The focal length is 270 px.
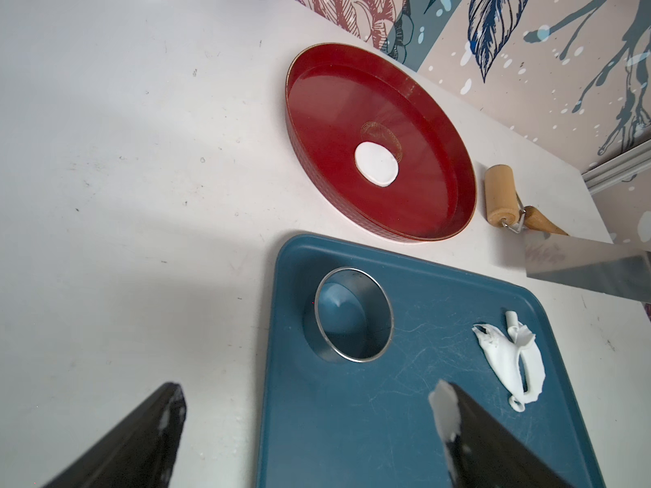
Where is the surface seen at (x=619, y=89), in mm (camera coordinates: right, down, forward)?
(603, -299, 588)

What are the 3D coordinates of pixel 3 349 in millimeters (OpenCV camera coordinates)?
(-188, 58, 151)

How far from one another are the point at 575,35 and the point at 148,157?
2.360 ft

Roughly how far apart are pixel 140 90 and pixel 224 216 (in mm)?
144

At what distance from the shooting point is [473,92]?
580mm

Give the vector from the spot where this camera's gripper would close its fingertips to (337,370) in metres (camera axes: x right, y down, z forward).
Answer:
(0.014, 0.051, 0.137)

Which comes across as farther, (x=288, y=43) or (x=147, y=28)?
(x=288, y=43)

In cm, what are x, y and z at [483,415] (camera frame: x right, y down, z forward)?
(4.5, 4.6, 8.2)

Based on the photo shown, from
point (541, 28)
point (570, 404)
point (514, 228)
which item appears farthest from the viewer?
point (541, 28)

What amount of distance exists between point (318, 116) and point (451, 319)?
0.918ft

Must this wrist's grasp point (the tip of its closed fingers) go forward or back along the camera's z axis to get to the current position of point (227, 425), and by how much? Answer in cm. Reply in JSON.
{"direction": "forward", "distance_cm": 9.2}

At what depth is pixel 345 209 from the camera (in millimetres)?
295

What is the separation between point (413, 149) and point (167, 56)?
0.337m

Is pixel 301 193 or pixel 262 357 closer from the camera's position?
pixel 262 357

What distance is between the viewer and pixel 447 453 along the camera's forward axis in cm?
9.6

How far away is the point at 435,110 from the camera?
0.457m

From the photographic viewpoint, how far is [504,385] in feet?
1.014

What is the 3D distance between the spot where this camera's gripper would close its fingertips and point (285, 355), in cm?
12.9

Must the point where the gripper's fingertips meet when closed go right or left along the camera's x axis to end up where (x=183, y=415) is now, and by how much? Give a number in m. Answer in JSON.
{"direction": "left", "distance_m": 0.044}

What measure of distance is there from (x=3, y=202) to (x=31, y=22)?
0.578ft

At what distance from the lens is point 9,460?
0.455ft

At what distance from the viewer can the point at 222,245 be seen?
23.3cm

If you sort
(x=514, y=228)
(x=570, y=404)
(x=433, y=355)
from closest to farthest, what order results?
(x=433, y=355), (x=570, y=404), (x=514, y=228)

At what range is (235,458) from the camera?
18.3 centimetres

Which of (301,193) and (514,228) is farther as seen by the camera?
(514,228)

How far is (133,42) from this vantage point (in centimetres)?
26.9

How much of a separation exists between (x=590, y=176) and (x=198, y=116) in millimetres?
943
